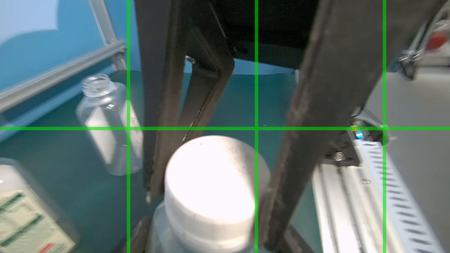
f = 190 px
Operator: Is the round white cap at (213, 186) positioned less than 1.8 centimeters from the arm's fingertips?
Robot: No.
